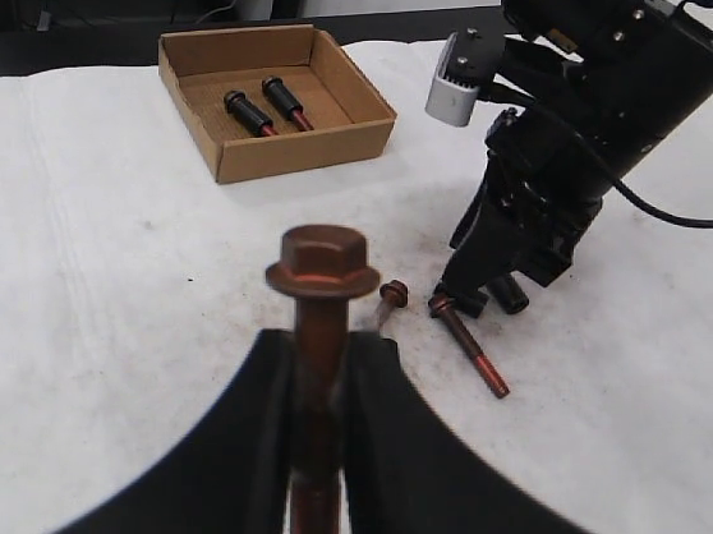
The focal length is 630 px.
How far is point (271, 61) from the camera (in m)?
0.602
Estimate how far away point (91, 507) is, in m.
0.300
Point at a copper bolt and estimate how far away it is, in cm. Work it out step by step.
Pixel: (441, 305)
Opposite edges: (433, 296), (509, 392)
Size in pixels = sqrt((509 - 433)^2 + (392 - 296)^2) = 122 px
Physical size: about 7.4 cm
Depth = focal length * physical size / size in pixels = 630 * 7.4 / 122 = 38.2 cm
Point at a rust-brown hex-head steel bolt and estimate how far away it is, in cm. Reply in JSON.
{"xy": [322, 271], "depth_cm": 10.7}
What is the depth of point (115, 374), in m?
0.351
